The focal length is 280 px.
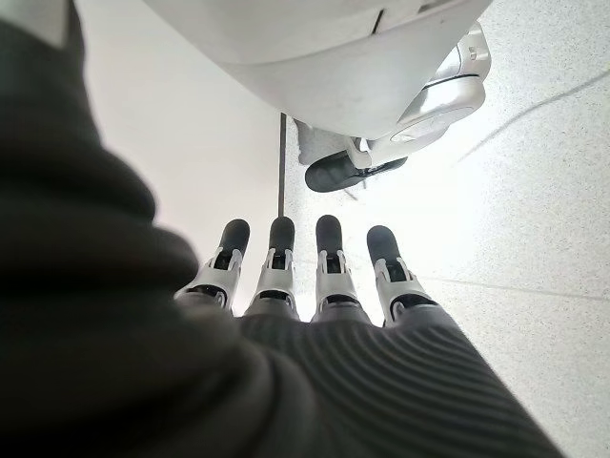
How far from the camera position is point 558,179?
43.2 centimetres

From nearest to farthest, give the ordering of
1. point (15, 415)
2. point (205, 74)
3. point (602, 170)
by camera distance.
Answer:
point (15, 415) < point (205, 74) < point (602, 170)

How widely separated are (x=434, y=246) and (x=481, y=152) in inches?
6.61

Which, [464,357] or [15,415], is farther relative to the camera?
[464,357]

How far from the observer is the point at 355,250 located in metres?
0.53

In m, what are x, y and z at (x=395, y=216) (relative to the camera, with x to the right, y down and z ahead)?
(0.204, -0.027, 0.507)

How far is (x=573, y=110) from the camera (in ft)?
1.35

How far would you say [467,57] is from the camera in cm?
20.9

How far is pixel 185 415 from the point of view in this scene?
1.83 inches

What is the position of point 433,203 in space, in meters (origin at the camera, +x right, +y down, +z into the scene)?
(0.262, -0.047, 0.488)

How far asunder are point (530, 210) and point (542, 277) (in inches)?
4.44

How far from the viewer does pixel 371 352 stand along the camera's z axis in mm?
62

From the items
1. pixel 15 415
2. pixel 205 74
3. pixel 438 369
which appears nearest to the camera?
pixel 15 415

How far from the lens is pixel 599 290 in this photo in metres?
0.44

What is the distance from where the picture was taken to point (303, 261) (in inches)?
21.74

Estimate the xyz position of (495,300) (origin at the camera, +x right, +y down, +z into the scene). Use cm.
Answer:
(36.8, 11.9, 48.6)

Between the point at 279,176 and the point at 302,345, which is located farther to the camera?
the point at 279,176

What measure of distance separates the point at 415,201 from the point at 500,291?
20.9 cm

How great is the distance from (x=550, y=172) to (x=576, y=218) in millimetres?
82

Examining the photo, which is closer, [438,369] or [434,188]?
[438,369]

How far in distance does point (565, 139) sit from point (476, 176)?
5.06 inches

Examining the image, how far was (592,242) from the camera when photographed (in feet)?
1.41

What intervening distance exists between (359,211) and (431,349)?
473 mm
